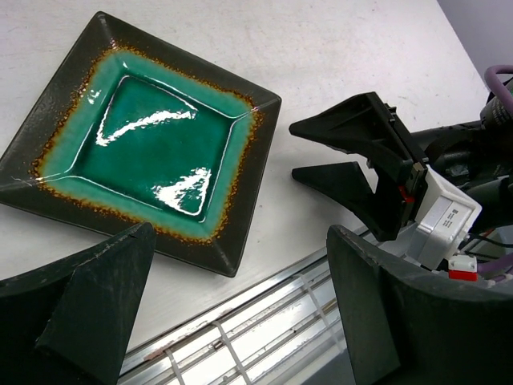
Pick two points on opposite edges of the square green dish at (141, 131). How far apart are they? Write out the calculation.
Physical size ~ 20.7 cm
Edges: (36, 102), (261, 175)
Apparent size = sqrt((261 - 36)**2 + (175 - 102)**2) = 237 px
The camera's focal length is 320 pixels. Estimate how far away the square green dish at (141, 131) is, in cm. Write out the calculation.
Distance = focal length * physical size / apparent size = 320 * 20.7 / 237 = 27.9 cm
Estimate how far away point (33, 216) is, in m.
0.258
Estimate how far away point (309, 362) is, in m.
0.311
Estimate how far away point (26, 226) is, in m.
0.255
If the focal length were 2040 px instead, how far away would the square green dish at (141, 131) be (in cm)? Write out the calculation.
Distance = focal length * physical size / apparent size = 2040 * 20.7 / 237 = 178.2 cm
